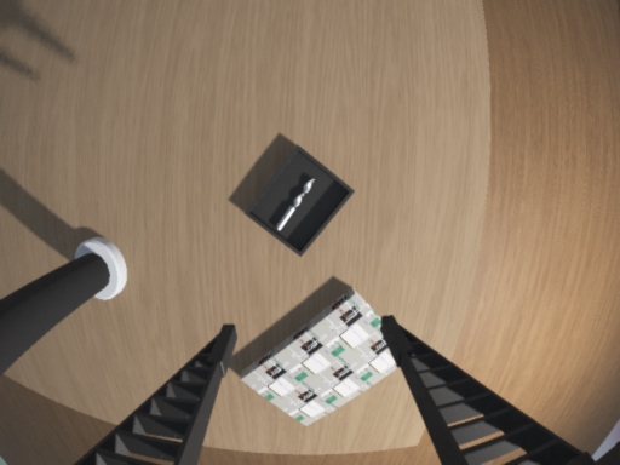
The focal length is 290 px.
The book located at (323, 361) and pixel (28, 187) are 0.548 metres apart.
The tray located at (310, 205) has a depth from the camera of 0.341 metres.
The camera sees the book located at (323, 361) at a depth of 0.370 metres.
